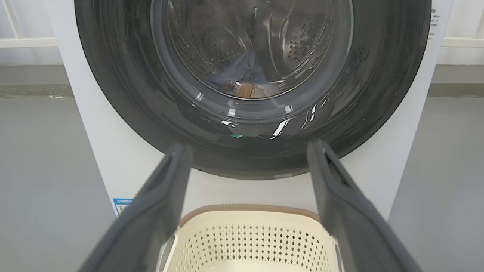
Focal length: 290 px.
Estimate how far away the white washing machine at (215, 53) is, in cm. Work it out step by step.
Real size ≈ 54.8 cm
Edges: (61, 53), (437, 53)
Apparent size = 437 − 61 = 376 px
Depth = focal length × real size / apparent size = 290 × 54.8 / 376 = 42.3 cm
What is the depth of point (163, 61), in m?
0.44
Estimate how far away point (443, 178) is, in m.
0.77
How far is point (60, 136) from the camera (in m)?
0.90
